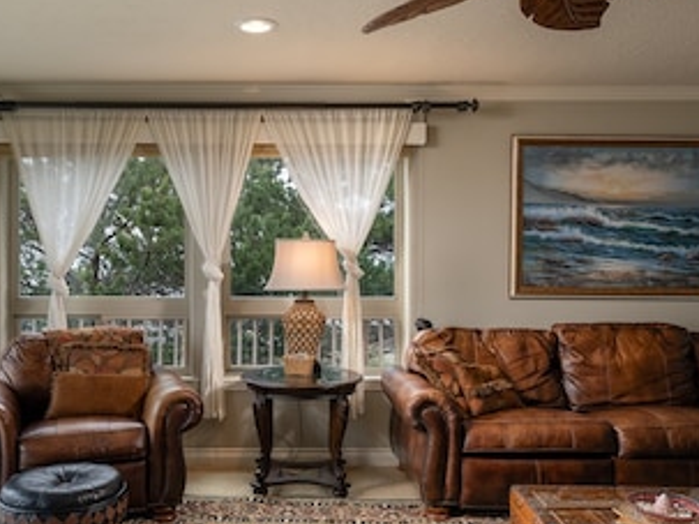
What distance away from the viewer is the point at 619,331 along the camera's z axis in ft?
13.1

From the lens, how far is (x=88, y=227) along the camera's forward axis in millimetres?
4137

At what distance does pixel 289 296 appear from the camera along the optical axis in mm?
4311

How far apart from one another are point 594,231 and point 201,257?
2.59m

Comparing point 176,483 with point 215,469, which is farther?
point 215,469

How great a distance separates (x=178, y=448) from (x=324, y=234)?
5.32ft

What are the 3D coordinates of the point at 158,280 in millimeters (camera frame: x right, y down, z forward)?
(-1279, 129, 4345)

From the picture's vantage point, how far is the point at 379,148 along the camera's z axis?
163 inches

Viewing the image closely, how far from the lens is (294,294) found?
433 centimetres

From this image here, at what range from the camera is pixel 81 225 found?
13.6 ft

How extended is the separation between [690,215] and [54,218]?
13.5 ft

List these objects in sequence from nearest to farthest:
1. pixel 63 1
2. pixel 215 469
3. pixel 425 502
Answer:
pixel 63 1, pixel 425 502, pixel 215 469

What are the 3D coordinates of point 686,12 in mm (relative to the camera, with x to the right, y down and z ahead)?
(1522, -1121, 2947)

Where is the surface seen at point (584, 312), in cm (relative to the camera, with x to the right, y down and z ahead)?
(156, 34, 428)

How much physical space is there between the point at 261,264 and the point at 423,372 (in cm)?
135

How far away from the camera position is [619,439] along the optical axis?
3.36 meters

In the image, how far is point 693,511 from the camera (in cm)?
219

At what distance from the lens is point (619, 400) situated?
3.80 m

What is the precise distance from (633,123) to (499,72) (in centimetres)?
104

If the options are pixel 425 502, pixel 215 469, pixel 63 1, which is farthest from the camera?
pixel 215 469

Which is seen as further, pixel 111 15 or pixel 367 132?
pixel 367 132

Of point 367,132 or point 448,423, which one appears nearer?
point 448,423

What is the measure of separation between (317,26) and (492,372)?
2096mm
